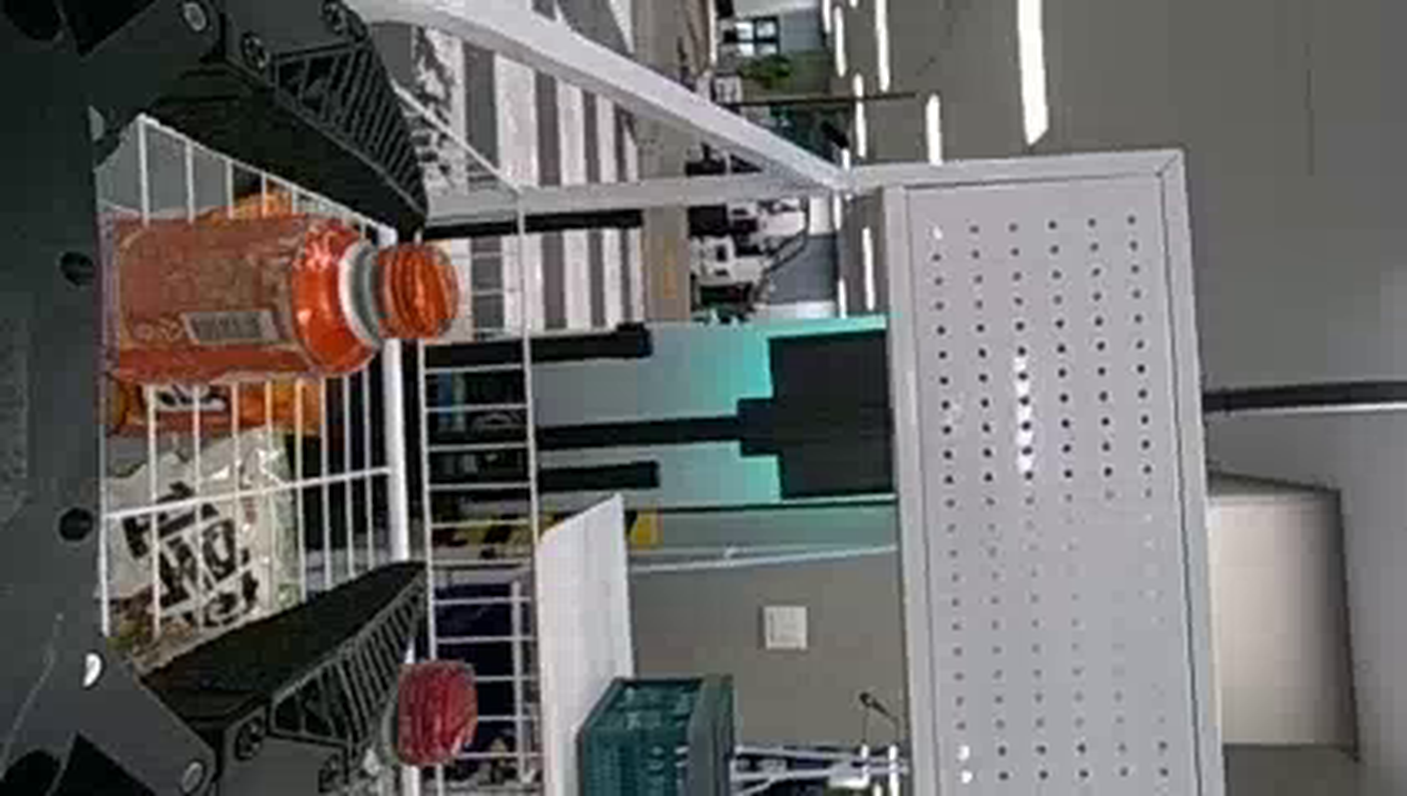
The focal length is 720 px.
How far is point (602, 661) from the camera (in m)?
1.449
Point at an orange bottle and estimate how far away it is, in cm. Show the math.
Location: (257, 296)
Opposite edges: (278, 214), (285, 373)
Span in the image = √((285 - 278)² + (373 - 214)²) = 159 px
Real span ≈ 6.1 cm
Depth = focal length × real span / span in the image = 720 × 6.1 / 159 = 27.6 cm
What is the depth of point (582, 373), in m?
2.264
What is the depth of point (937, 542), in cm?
46.1
